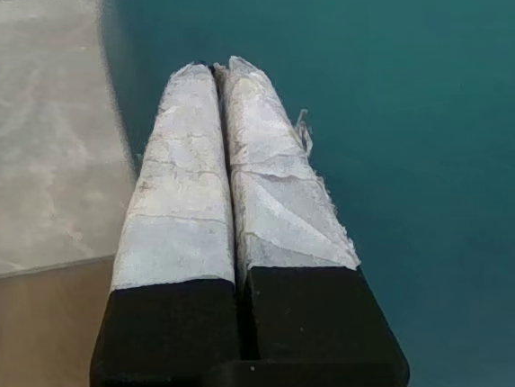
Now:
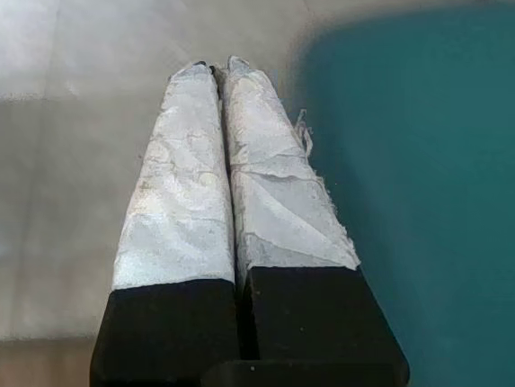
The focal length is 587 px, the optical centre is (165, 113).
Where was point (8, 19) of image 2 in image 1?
out of view
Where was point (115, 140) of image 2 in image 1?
out of view
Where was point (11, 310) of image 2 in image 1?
out of view
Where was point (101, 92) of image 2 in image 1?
out of view
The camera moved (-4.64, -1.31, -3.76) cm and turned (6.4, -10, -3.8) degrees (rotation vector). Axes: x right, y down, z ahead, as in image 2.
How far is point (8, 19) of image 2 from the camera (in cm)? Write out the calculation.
Match in image 1: out of view, so can't triangulate
Depth by eye: about 144.1 cm
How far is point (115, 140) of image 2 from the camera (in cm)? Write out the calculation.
Match in image 1: out of view, so can't triangulate
Depth by eye: about 112.6 cm
